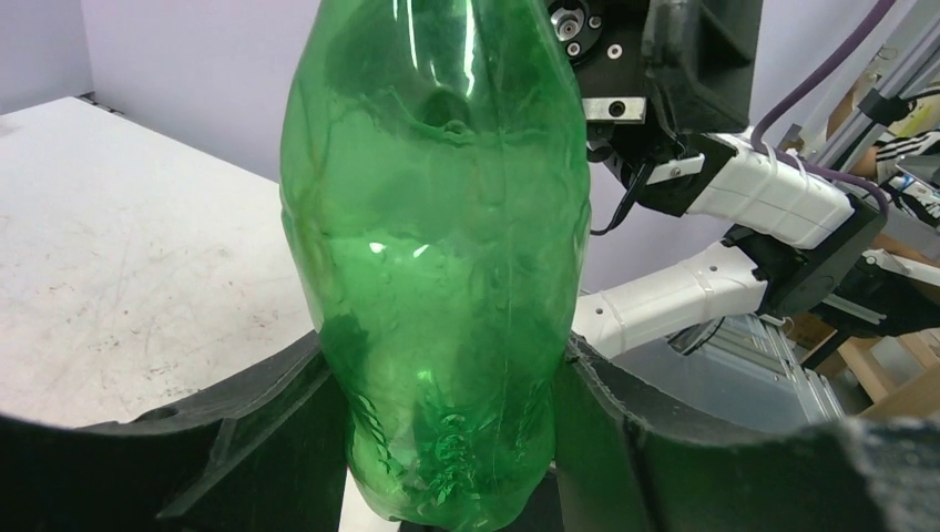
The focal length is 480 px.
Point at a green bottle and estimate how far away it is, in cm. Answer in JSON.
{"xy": [436, 165], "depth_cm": 7.4}
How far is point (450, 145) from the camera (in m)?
0.07
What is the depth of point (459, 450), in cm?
9.9
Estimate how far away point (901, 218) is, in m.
0.56
